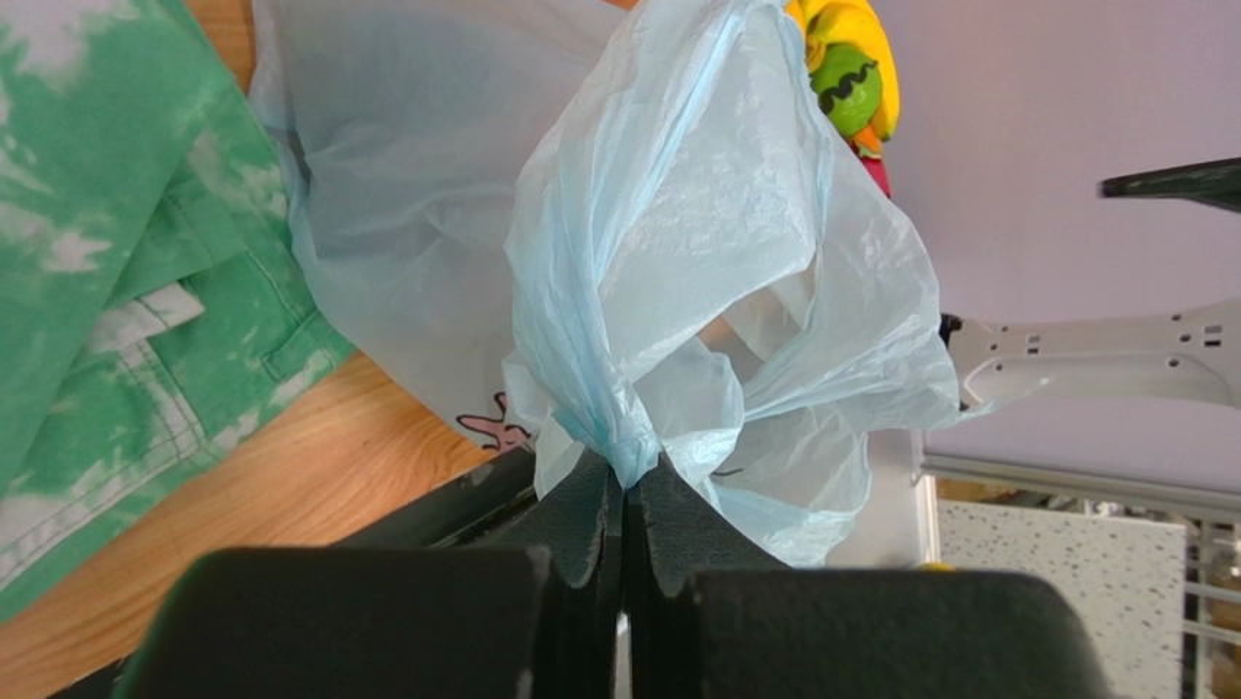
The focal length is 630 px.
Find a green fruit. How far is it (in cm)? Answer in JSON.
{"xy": [846, 80], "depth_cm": 53.5}
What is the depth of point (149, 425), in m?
0.23
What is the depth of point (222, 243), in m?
0.23
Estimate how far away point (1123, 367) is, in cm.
43.3
